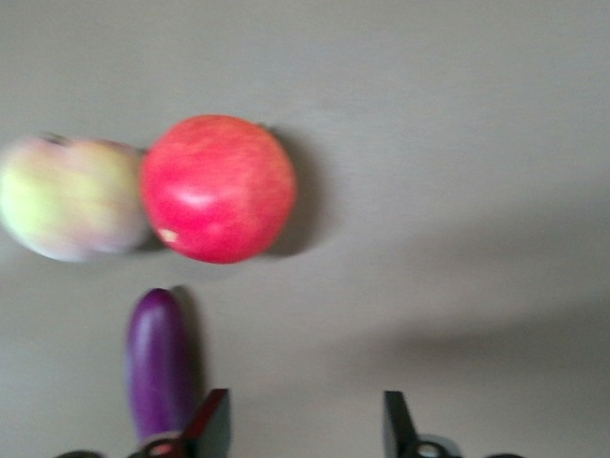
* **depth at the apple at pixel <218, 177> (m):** 0.189
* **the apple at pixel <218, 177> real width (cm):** 7.6
